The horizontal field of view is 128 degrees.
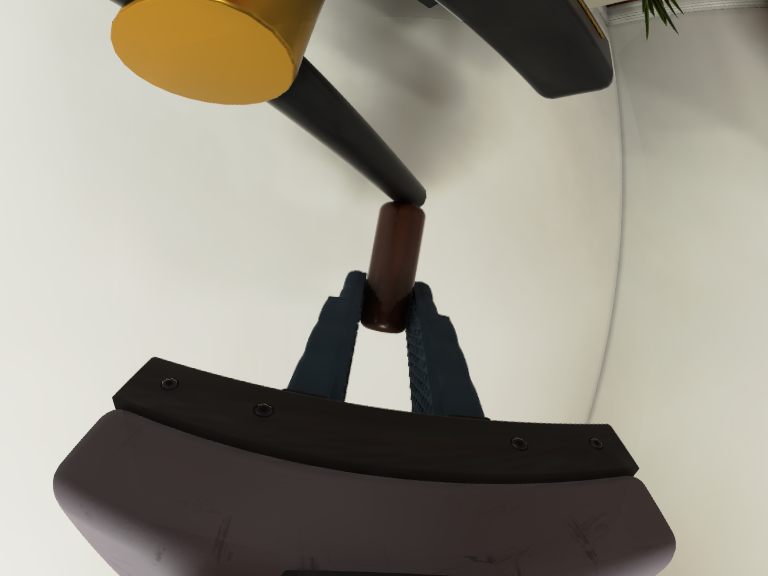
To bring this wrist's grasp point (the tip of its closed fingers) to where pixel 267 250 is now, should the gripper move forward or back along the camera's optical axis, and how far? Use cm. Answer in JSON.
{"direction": "forward", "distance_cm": 6.3}

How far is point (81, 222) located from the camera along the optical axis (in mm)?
177

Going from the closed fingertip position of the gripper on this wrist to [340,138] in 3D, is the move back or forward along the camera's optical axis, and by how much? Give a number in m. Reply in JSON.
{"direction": "back", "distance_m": 0.097}

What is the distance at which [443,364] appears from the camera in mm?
120

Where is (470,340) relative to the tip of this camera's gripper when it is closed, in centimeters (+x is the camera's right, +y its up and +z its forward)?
(11.3, -6.5, 23.6)

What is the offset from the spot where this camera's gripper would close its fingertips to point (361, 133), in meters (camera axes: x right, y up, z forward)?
(-0.010, 0.060, -0.092)

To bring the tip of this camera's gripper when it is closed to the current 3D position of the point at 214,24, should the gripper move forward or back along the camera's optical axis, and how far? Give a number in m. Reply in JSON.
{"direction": "back", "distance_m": 0.162}

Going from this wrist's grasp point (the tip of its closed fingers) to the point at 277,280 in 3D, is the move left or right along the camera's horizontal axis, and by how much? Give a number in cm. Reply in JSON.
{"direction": "left", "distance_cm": 9.0}

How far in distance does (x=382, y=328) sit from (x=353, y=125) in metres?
0.102

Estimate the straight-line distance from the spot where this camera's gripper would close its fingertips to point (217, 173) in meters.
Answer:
0.163

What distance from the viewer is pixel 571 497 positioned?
0.055 m

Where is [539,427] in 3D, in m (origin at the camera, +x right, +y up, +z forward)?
(0.040, -0.036, 0.077)

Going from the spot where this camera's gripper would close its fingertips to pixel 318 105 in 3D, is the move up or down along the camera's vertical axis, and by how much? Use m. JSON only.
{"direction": "up", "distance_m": 0.059}

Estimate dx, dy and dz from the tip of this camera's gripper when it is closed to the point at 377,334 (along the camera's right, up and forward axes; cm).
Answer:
(-0.8, -4.3, 14.1)

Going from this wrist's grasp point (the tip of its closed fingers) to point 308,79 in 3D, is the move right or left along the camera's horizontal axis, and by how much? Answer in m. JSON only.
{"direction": "left", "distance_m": 0.023}

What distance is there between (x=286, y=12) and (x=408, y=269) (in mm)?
138

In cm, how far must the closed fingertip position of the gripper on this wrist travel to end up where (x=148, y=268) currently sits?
17.6

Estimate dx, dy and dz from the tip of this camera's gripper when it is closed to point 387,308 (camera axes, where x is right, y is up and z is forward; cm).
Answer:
(0.0, -0.6, -3.3)

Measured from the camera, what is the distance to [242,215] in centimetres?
25.4
